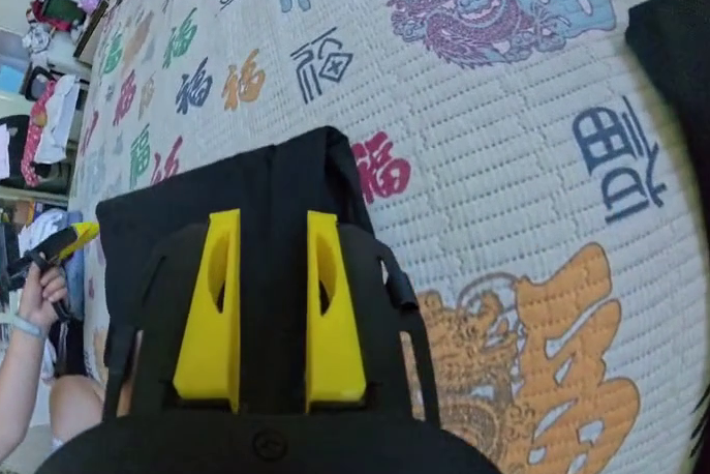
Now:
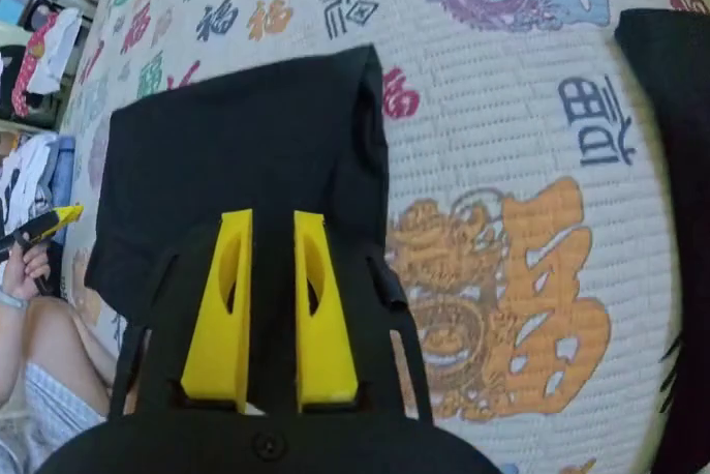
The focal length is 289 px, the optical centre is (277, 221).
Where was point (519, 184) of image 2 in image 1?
[535, 263]
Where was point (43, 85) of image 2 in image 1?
[50, 155]
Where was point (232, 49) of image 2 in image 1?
[210, 122]
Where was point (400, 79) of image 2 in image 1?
[386, 145]
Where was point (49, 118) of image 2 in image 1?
[61, 184]
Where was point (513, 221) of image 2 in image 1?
[529, 309]
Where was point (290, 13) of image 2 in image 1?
[263, 77]
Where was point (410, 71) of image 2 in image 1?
[396, 135]
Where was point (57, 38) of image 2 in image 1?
[58, 106]
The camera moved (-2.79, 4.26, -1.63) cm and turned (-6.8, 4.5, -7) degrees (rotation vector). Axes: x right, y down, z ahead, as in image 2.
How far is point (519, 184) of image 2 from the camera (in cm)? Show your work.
In image 1: (535, 263)
Lens distortion: too large to triangulate
Depth by eye ≈ 13.3 cm
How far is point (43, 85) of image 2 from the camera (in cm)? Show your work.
In image 1: (50, 155)
Lens distortion: too large to triangulate
Depth by eye ≈ 89.7 cm
